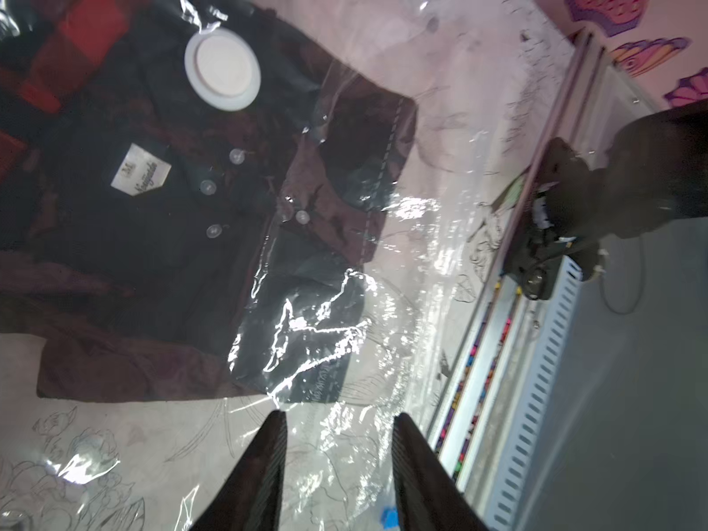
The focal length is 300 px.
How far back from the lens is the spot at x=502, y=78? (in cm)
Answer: 40.1 cm
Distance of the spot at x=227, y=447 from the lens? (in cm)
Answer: 23.6 cm
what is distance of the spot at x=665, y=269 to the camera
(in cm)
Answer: 46.8 cm
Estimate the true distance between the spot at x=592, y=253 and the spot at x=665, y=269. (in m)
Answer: 0.159 m
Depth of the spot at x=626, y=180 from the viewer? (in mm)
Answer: 275 mm
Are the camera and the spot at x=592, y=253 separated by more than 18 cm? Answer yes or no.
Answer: yes
